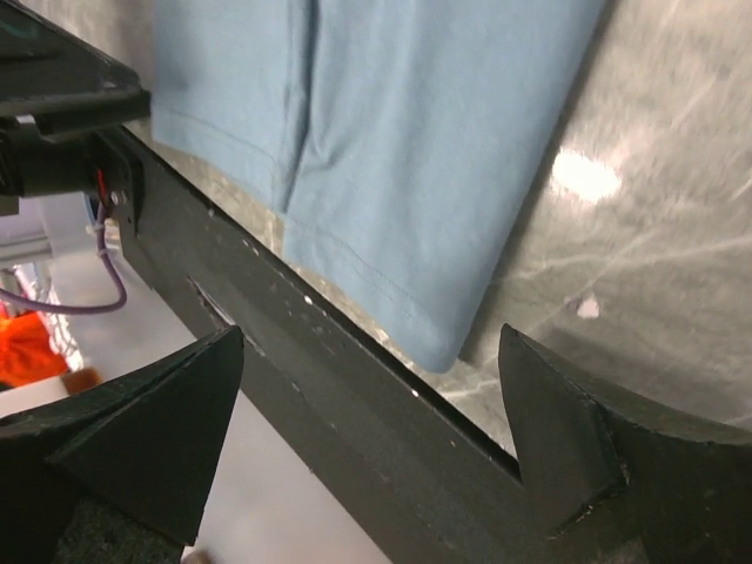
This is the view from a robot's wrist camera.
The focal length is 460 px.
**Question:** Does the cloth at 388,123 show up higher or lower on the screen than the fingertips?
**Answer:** In the image, the cloth at 388,123 appears higher than the fingertips.

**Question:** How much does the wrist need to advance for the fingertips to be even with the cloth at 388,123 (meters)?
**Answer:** Around 0.080 m to go.

